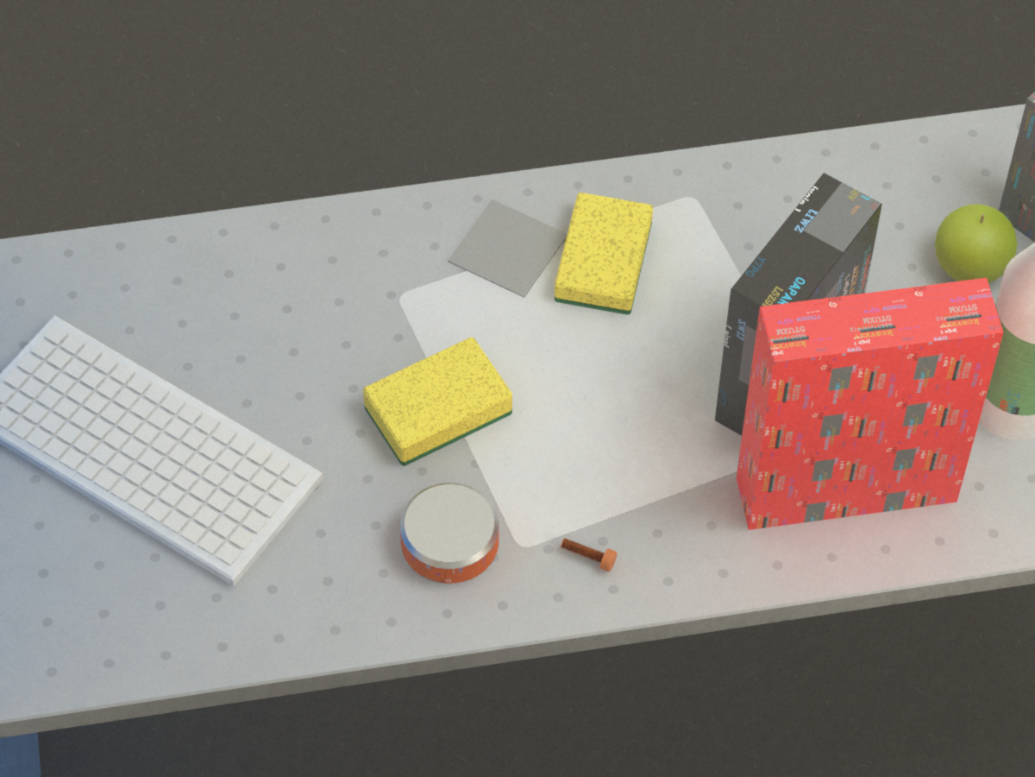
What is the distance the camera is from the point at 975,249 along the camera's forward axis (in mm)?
2460

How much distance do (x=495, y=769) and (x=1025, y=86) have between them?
1152 mm

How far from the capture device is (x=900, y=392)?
2215 mm

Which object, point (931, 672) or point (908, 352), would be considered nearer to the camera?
point (908, 352)

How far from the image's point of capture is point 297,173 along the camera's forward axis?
3.347 metres

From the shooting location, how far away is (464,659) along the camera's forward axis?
231.0 cm

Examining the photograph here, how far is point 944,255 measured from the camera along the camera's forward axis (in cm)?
247.9

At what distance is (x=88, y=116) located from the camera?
3394 mm

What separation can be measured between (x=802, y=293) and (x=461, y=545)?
0.360 metres

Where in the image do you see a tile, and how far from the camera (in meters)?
[507, 248], 2.529 meters

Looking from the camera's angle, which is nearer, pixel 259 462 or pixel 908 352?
pixel 908 352

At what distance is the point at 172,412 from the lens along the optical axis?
2412 mm

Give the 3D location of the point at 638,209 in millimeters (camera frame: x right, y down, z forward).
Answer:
(112, -166, 2524)

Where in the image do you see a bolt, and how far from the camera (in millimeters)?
[592,553], 2340 millimeters

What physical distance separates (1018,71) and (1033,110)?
1052 millimetres

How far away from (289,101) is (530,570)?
1218 millimetres

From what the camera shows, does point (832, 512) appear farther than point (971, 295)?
Yes

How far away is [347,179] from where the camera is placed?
3342mm

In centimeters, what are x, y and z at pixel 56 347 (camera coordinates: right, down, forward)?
(-41.5, -3.7, 245.3)
